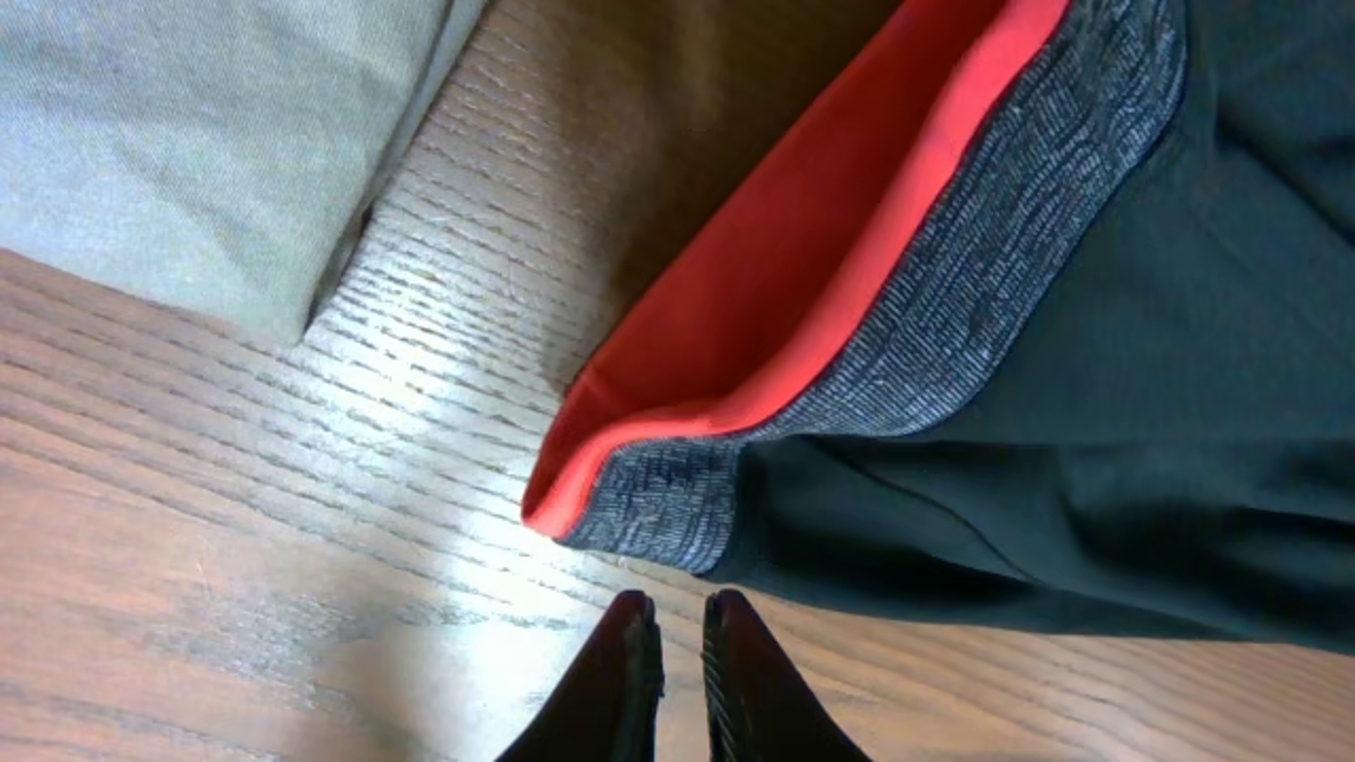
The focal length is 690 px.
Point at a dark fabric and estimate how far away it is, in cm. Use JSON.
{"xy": [1085, 113], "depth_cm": 13.3}
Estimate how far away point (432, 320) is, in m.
0.156
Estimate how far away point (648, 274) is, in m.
0.159
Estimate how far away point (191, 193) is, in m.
0.107
